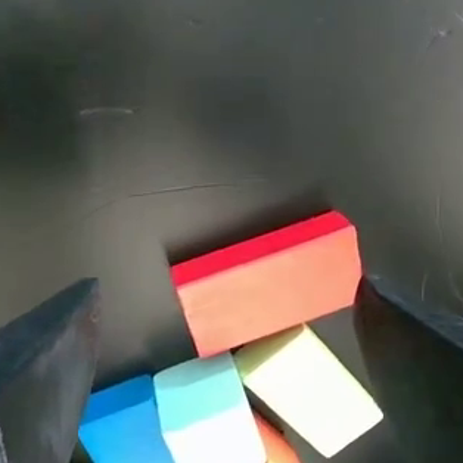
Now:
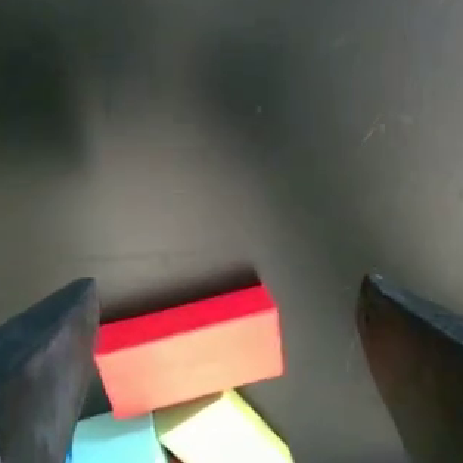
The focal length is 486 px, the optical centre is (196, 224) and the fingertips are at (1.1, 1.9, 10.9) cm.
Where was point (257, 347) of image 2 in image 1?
[336, 272]
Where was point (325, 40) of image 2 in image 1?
out of view
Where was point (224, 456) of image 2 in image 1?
[306, 400]
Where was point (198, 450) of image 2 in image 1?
[278, 393]
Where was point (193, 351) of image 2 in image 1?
[273, 279]
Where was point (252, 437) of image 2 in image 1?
[335, 378]
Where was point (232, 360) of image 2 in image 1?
[312, 287]
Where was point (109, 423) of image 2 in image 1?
[194, 366]
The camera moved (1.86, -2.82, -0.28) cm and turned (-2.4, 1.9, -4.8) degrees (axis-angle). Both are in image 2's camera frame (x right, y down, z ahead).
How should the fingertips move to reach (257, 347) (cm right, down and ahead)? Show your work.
Match in image 1: (336, 272)
Lens distortion: small
Corrected for the turn = (336, 272) rotated by (2.4, -1.9, 4.8) degrees = (315, 262)
Disparity in y = 262 − 347 = -85 px
Pixels from centre = 262 − 224 = 38 px
Depth = (focal length × move down − pixels from centre × move ahead) ÷ disparity = (486 × (-2.82) − 38 × (-0.28)) ÷ (-85) = (-1370.52 − (-10.64)) ÷ (-85) = -1359.88 ÷ (-85) = 16.0 cm
Right of the camera = (x − centre x) × depth ÷ focal length = (257 − 196) × 16.0 ÷ 486 = 2.0 cm
Down from the camera = (y − centre y) × depth ÷ focal length = (347 − 224) × 16.0 ÷ 486 = 4.0 cm
From the fingertips = (right, down, depth) − fingertips = (2.0, 4.0, 16.0) − (1.1, 1.9, 10.9) = (0.9, 2.1, 5.1) cm
Between the fingers? no
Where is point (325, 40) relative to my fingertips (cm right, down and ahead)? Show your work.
Match in image 1: out of view, so can't triangulate
Depth ≈ 13.4 cm
Right of the camera = (x − centre x) × depth ÷ focal length = (325 − 196) × 13.4 ÷ 486 = 3.6 cm
Down from the camera = (y − centre y) × depth ÷ focal length = (40 − 224) × 13.4 ÷ 486 = -5.1 cm
From the fingertips = (right, down, depth) − fingertips = (3.6, -5.1, 13.4) − (1.1, 1.9, 10.9) = (2.5, -7.0, 2.5) cm
Between the fingers? no
